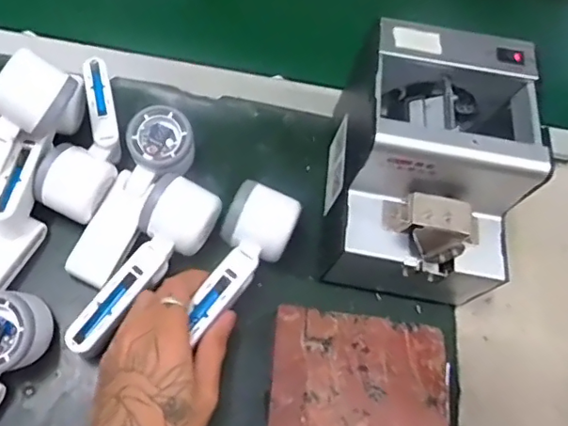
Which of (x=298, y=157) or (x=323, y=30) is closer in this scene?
(x=298, y=157)

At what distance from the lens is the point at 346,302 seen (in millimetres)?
475

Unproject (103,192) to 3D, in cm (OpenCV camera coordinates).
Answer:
(-15.6, -1.8, 43.8)

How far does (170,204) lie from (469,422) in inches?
11.54

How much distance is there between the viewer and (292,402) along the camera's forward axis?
392 mm

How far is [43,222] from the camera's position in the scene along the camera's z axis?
437 millimetres

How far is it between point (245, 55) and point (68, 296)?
1.797 ft

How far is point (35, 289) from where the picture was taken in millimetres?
428

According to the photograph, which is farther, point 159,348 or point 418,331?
point 418,331

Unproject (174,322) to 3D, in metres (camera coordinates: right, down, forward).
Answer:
(-0.076, 0.075, 0.360)

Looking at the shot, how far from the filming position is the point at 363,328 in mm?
424

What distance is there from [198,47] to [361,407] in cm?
65.1

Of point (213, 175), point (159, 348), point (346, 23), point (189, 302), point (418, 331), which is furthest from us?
point (346, 23)

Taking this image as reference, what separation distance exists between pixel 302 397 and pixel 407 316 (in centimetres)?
13.3

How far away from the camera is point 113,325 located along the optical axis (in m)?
0.388

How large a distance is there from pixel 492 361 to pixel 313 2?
0.541m

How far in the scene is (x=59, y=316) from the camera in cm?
43.3

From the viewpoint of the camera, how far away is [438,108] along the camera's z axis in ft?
1.374

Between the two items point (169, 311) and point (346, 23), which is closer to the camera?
point (169, 311)

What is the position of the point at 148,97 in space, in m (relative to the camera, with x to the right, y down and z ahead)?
(-0.136, -0.116, 0.510)

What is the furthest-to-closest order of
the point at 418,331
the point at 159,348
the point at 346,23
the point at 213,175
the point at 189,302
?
the point at 346,23
the point at 213,175
the point at 418,331
the point at 189,302
the point at 159,348

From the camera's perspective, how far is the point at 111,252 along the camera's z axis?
43.2 cm

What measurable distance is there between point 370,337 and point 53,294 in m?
0.264
